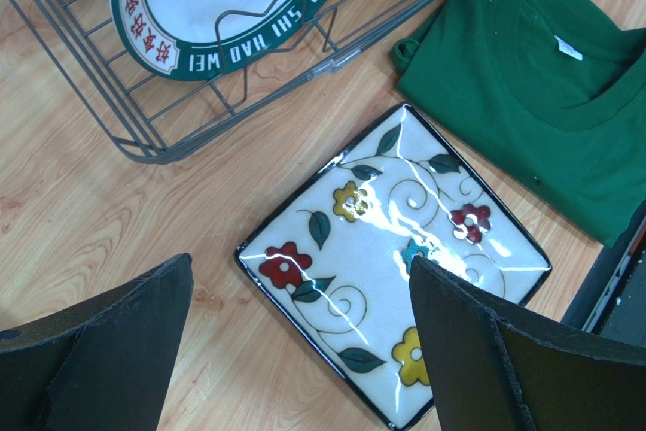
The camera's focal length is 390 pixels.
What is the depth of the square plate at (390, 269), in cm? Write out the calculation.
Actual size ~ 21.3 cm
Opposite edges: (313, 347), (486, 185)
Size in the image = sqrt((486 - 313)**2 + (347 - 185)**2) = 237 px
Distance = focal length * actual size / size in the image = 390 * 21.3 / 237 = 35.1 cm
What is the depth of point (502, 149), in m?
0.353
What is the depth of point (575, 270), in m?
0.378
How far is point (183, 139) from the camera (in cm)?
31.3
